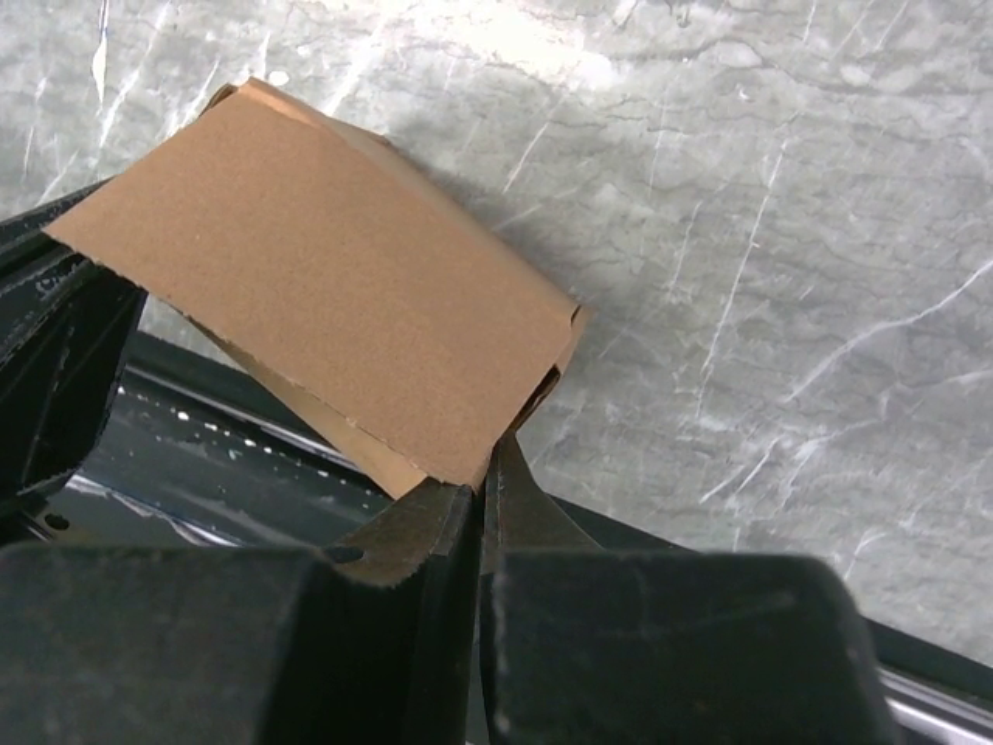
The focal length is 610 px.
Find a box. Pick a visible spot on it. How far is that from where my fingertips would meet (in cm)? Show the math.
Where the fingertips would meet: at (486, 445), depth ~ 14.9 cm
Box: at (326, 280), depth ~ 13.8 cm
Ahead = object depth - fingertip depth = 13.8 - 14.9 = -1.1 cm
Right of the fingertips ~ -3.6 cm
Down from the fingertips ~ -3.9 cm
Straight-line distance = sqrt(ahead**2 + right**2 + down**2) = sqrt((-1.1)**2 + (-3.6)**2 + (-3.9)**2) = 5.4 cm
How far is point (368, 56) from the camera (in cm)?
23.9
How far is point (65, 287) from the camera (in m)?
0.13
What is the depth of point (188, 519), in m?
0.33
